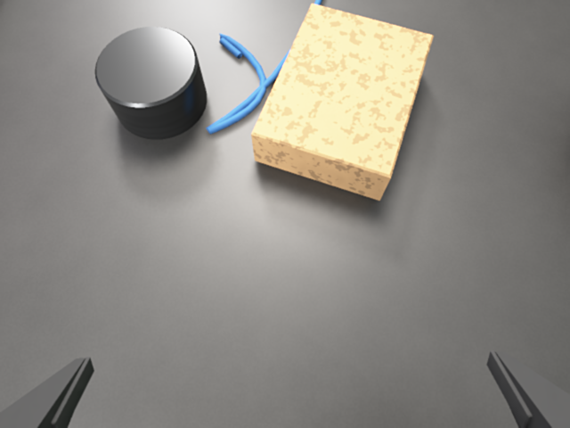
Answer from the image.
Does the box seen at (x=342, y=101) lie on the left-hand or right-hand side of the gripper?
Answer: right
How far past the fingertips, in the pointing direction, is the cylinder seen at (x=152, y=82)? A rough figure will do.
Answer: approximately 9 centimetres
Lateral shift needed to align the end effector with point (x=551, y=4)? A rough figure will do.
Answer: right 13 centimetres
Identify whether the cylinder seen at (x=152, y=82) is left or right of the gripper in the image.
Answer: left
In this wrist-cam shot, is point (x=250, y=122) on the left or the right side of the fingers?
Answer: left
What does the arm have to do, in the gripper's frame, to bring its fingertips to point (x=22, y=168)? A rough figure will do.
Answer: left 11 centimetres, up 2 centimetres, forward 9 centimetres
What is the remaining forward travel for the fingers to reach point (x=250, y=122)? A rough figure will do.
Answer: approximately 10 centimetres
